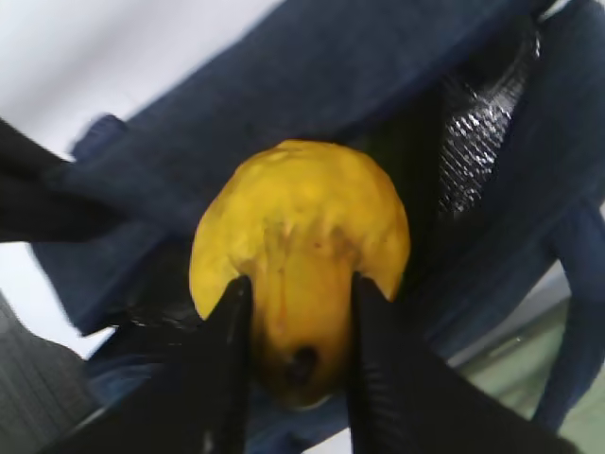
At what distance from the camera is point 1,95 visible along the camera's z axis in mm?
438

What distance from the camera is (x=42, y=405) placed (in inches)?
47.76

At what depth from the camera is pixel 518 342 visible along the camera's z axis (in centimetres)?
29.2

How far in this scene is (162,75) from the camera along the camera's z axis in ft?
1.291

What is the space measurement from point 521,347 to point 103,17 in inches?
16.81

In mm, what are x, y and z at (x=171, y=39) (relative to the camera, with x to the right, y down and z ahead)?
(-113, -145, 397)

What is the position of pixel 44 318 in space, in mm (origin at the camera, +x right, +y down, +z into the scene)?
(-213, 89, 384)

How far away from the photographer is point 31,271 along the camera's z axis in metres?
0.395

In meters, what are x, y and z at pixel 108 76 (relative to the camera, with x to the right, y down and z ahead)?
(-0.171, -0.117, 0.408)

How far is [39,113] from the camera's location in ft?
1.384

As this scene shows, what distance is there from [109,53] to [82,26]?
0.042 m

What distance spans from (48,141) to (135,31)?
0.406ft

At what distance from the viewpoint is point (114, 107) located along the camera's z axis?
0.401 metres

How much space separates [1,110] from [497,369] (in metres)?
0.468

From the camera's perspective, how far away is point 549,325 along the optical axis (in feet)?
0.950

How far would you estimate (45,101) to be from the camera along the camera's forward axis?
16.62 inches
